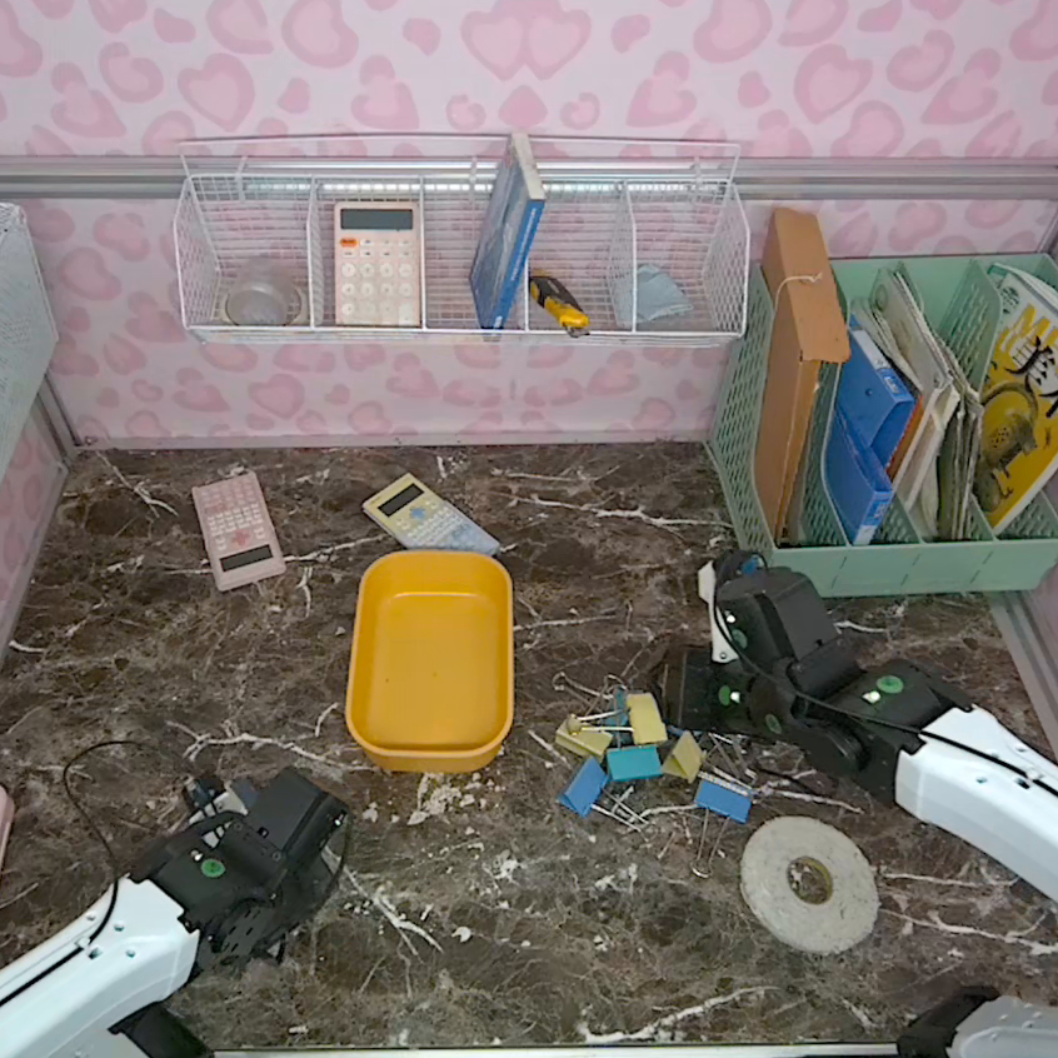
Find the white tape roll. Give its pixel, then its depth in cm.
(831, 926), 83.4 cm
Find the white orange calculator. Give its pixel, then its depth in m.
(377, 272), 0.963 m
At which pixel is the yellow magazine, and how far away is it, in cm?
(1053, 369), 99.0 cm
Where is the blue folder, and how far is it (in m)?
(872, 409), 0.984 m
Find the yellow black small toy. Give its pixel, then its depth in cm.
(547, 290), 98.0 cm
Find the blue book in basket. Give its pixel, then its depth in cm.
(509, 233), 88.8 cm
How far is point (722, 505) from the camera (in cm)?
116.3
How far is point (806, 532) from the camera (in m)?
1.118
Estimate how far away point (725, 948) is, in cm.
83.3
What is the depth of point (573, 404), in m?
1.237
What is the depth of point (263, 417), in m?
1.248
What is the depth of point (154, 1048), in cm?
65.0
